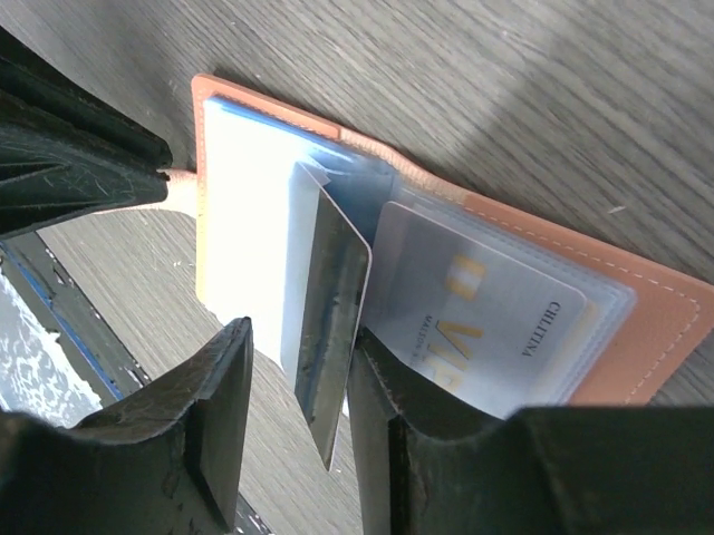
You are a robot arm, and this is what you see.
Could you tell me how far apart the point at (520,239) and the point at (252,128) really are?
Estimated: 3.4 inches.
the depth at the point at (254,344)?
Close to 8.0 inches.
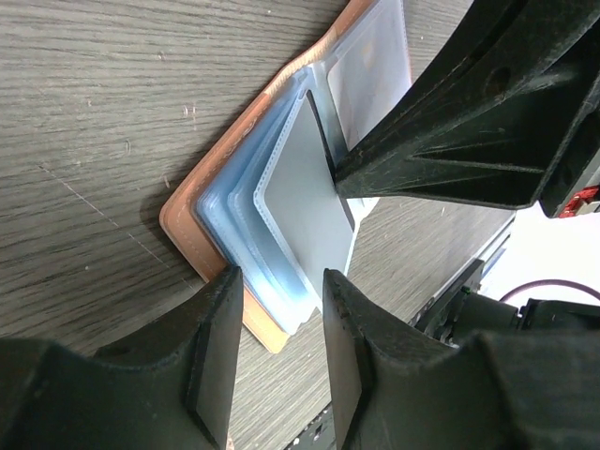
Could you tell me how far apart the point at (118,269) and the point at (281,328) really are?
Estimated: 3.3 inches.
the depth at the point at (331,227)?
Close to 7.2 inches.
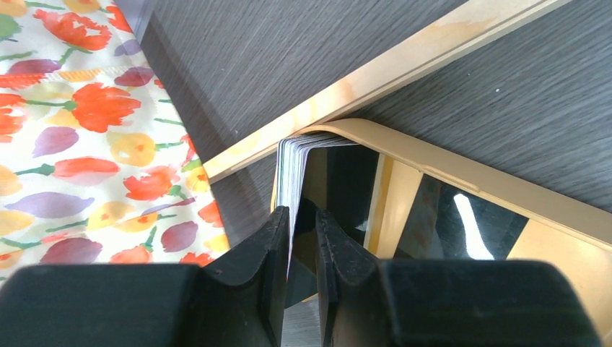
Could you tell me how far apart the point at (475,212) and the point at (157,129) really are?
Estimated: 9.2 inches.
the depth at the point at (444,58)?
Close to 4.8 inches.
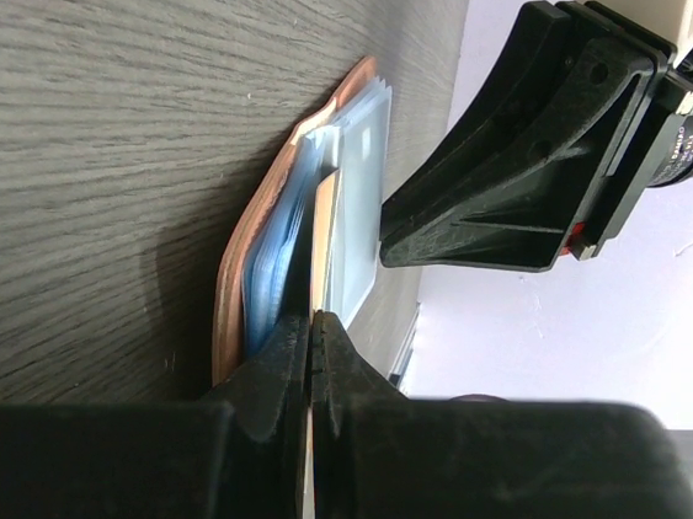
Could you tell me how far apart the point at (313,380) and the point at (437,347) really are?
Estimated: 28.3 inches.
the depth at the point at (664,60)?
Close to 7.5 inches.
